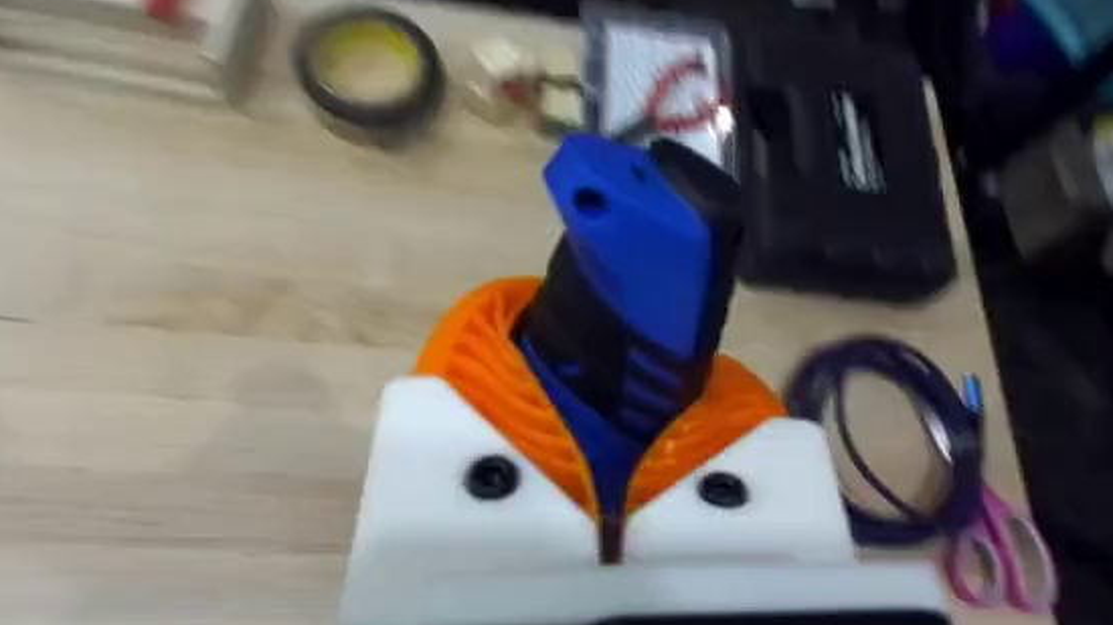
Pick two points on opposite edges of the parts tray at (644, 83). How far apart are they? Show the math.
Real span ≈ 12.9 cm
Edge pixels: (583, 89), (733, 86)
Span in the image = sqrt((733 - 583)^2 + (89 - 86)^2) = 150 px
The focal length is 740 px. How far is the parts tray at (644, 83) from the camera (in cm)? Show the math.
Distance = focal length * real span / span in the image = 740 * 12.9 / 150 = 63.6 cm
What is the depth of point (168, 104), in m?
0.56
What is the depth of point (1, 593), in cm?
41.7
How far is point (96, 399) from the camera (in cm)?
46.7
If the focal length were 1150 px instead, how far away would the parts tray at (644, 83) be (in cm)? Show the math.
Distance = focal length * real span / span in the image = 1150 * 12.9 / 150 = 98.9 cm
